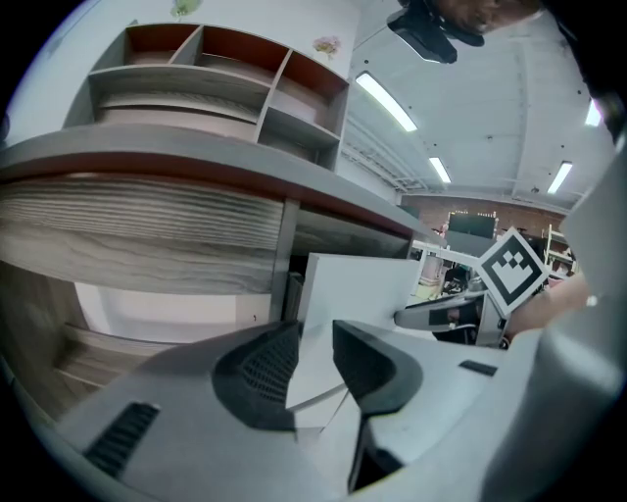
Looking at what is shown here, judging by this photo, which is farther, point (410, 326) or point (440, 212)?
point (440, 212)

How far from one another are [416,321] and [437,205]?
4.734 m

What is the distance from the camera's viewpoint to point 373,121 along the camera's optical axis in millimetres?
1933

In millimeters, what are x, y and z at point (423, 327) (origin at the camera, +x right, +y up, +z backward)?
(135, -97, -148)

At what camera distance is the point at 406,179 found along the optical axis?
359.4 cm

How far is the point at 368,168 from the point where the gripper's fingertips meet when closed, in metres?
4.308

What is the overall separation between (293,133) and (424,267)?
2.239m

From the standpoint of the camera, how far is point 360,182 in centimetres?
357.2

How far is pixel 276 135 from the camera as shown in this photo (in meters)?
0.355

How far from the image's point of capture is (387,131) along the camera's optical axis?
2105 millimetres

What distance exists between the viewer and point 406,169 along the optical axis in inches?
119.59

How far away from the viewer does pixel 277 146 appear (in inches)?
15.53

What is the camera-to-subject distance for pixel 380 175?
11.526 ft

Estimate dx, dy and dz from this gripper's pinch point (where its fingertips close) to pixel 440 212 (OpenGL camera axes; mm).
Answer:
(3386, 1089, -3149)

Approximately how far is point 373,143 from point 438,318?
10.973 ft

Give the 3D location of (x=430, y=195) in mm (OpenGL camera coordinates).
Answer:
(3316, 1578, -3494)

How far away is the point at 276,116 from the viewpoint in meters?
0.274

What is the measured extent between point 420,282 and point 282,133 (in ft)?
7.396

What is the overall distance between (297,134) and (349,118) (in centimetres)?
249.7

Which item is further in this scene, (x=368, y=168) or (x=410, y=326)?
(x=368, y=168)

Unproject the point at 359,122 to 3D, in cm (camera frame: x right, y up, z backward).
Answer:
(75.5, 221.3, -202.8)

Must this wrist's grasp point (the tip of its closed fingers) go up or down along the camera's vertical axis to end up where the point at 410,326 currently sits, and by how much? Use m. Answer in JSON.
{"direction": "down", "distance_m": 0.045}

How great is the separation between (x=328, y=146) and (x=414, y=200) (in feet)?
15.441
